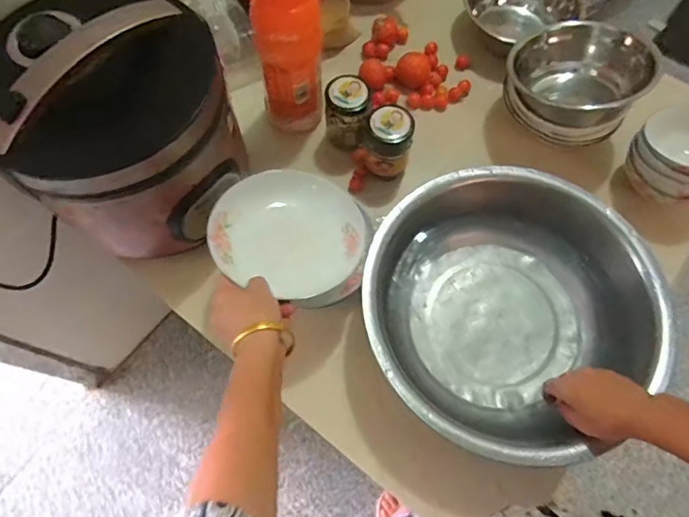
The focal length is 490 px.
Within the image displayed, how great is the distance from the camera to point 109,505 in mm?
1050

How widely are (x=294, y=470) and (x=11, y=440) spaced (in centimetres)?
64.4

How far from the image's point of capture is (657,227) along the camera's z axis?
28.48 inches

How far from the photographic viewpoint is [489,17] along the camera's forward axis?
2.699 ft

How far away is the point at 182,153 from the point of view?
1.686ft

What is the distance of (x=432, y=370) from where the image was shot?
60.2cm

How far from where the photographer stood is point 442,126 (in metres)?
0.759

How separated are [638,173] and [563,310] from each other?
0.721 feet

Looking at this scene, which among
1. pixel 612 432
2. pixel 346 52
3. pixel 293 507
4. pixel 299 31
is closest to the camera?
pixel 612 432

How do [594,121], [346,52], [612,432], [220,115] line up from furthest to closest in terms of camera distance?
[346,52] > [594,121] > [220,115] > [612,432]

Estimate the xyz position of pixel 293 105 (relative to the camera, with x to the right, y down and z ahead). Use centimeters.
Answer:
(-7.1, -21.3, 67.4)

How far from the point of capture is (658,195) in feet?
2.141

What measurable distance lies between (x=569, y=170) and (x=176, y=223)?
57.0 cm

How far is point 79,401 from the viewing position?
1130 mm

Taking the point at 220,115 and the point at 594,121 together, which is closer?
the point at 220,115

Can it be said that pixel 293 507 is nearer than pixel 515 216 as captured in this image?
No

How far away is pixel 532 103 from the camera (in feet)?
2.188

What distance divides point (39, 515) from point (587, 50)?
1347 millimetres

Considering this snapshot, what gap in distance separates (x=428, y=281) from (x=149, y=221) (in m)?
0.352

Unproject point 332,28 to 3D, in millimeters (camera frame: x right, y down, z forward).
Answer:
(-19, -379, 800)

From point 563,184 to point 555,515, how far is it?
0.370m

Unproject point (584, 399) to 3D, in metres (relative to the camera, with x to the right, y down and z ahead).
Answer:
(0.243, 0.143, 0.491)

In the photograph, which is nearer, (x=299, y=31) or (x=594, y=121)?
(x=299, y=31)
